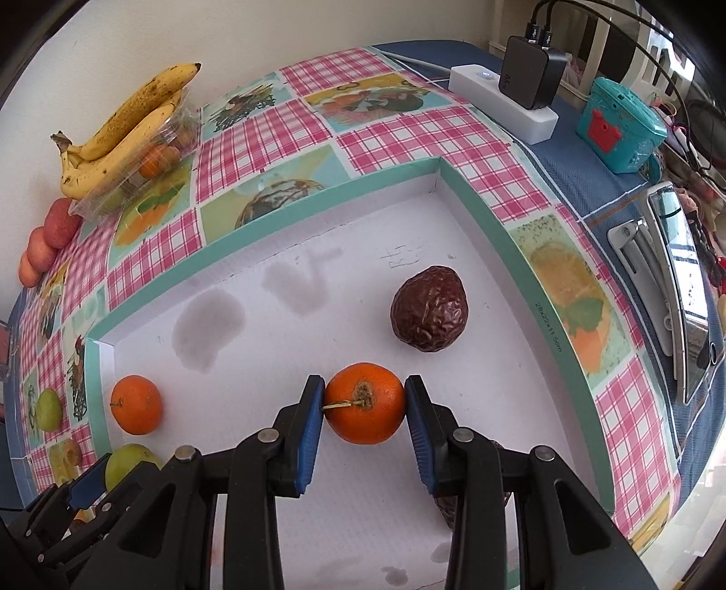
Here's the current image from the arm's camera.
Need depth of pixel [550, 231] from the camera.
approximately 15.3 centimeters

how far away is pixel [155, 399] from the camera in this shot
approximately 13.1 centimeters

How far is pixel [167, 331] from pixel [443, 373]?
approximately 17.7 centimeters

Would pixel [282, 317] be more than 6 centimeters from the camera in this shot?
yes

